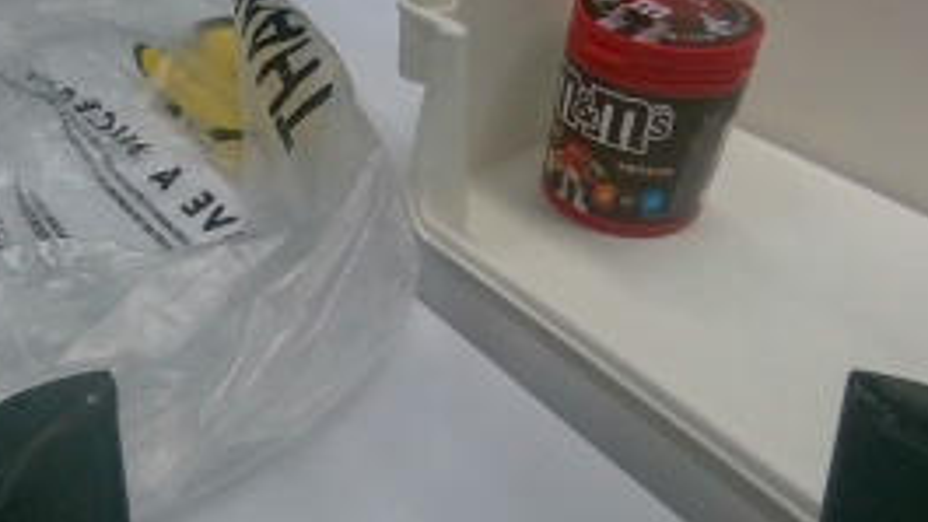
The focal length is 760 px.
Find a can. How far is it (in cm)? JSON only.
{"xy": [649, 103], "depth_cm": 24.9}
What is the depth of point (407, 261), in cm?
21.7
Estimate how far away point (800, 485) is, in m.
0.180
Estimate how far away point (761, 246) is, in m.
0.289
